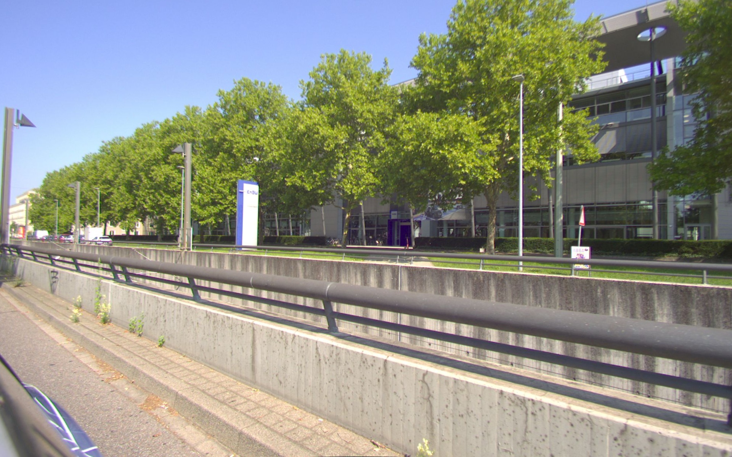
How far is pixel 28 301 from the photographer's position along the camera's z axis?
7903mm

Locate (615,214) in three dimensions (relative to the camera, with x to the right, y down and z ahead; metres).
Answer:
(28.76, -1.38, 42.77)

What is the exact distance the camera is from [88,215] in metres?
66.1

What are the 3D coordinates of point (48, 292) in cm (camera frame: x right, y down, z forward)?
(-724, 148, 883)

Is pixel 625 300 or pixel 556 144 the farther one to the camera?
pixel 556 144

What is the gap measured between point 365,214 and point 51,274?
51.0 metres

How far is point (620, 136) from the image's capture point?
3726 centimetres

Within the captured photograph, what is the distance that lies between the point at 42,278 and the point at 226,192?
90.9 ft

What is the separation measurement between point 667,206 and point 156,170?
53.1 metres

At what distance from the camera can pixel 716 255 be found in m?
23.1

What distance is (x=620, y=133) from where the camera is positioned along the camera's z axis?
37325mm

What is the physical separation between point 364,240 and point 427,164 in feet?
102

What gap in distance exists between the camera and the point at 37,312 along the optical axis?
7.11 m

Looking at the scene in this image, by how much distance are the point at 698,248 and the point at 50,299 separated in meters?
31.8

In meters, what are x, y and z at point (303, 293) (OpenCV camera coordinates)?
(-2.22, 2.52, 14.77)

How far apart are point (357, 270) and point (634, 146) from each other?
120ft

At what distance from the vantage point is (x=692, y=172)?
56.3 feet

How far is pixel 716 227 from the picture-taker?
28.2m

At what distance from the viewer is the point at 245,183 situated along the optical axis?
1311 inches

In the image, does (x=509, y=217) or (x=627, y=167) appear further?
(x=509, y=217)

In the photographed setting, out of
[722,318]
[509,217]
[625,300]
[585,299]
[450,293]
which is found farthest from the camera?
[509,217]

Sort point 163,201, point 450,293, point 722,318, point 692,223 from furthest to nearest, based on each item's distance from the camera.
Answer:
point 163,201 > point 692,223 > point 450,293 > point 722,318

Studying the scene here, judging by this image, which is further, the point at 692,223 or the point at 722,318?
the point at 692,223
